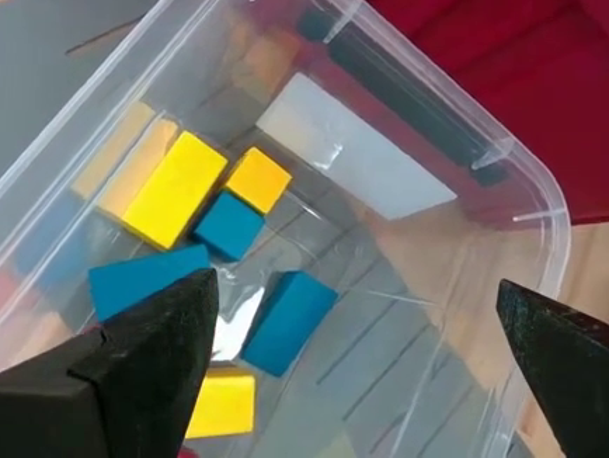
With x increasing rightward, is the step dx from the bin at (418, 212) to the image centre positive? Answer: no
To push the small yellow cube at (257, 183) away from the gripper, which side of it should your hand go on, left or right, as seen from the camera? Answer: right
